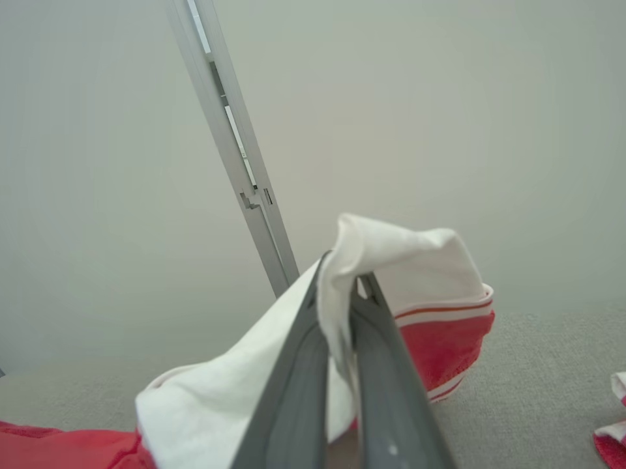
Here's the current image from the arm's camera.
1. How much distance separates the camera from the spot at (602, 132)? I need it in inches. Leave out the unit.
20.7
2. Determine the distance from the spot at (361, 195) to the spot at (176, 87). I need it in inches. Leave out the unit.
15.8
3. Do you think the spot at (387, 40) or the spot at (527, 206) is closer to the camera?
spot at (387, 40)
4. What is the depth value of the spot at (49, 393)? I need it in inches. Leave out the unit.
17.5
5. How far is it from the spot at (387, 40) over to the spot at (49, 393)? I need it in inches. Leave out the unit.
28.7
